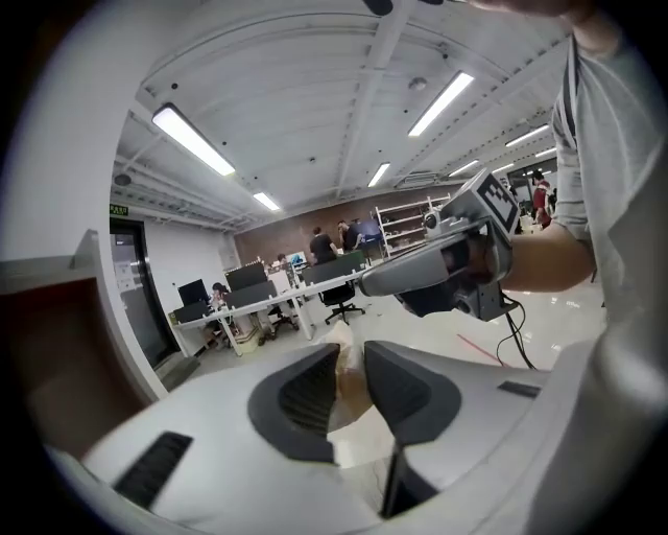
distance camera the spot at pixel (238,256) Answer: 4.56 meters
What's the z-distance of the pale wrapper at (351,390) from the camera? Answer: 0.09 meters
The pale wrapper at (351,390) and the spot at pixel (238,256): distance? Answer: 5.72 meters
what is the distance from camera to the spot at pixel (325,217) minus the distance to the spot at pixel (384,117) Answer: 3.08 meters
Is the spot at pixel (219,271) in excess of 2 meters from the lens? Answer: yes
